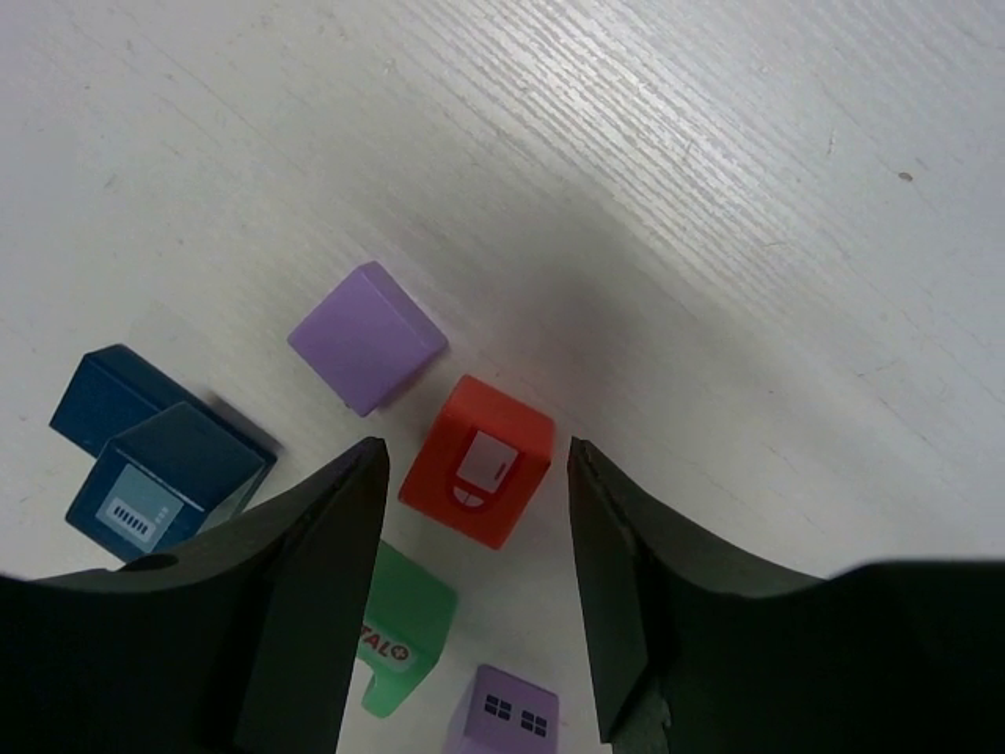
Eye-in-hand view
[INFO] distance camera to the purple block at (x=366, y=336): 16.1 cm
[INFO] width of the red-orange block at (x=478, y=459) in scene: 2.8 cm
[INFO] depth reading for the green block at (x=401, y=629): 17.0 cm
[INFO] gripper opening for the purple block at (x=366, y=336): 3.2 cm
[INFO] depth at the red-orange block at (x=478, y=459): 14.9 cm
